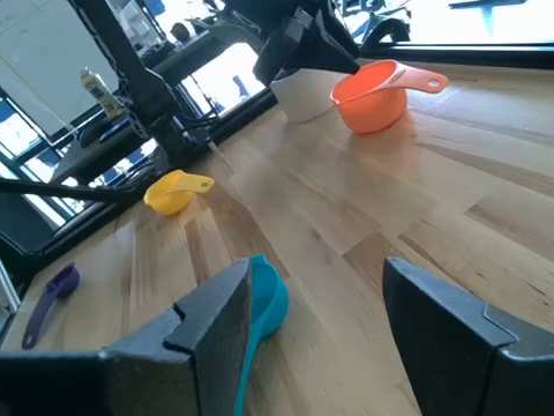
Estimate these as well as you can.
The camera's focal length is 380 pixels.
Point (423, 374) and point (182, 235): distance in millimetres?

457

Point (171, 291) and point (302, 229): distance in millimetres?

165

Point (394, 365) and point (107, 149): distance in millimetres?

1032

